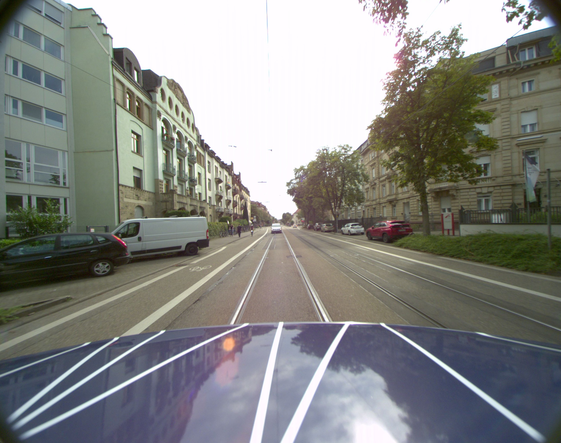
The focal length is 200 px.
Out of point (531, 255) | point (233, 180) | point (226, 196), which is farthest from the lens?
point (233, 180)

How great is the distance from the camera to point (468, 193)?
69.3ft

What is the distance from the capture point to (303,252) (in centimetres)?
1147

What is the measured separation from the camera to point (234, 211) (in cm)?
5938

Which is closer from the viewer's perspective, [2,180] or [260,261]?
[260,261]

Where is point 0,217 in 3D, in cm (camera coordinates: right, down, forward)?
(-1380, -32, 967)

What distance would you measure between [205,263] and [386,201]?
33.2 meters

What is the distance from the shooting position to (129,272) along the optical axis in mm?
8108

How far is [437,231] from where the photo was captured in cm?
2202

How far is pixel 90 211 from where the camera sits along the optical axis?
16044mm

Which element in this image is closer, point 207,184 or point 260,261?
point 260,261

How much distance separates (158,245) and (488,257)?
1435cm

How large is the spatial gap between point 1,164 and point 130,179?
8.16m

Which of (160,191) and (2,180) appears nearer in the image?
(2,180)

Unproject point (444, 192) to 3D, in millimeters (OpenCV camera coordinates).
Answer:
(18679, -3555, 22529)

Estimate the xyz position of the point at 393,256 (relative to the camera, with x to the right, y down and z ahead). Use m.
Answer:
(5.54, 1.61, 9.77)

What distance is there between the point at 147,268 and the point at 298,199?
141ft

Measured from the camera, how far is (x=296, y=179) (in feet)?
155

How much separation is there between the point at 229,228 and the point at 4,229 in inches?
867

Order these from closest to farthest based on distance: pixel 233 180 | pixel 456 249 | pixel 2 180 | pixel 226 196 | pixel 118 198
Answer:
pixel 456 249
pixel 2 180
pixel 118 198
pixel 226 196
pixel 233 180

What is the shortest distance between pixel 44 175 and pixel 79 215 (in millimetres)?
5301

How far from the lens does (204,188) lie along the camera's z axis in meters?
35.2

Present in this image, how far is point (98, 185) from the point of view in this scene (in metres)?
16.0
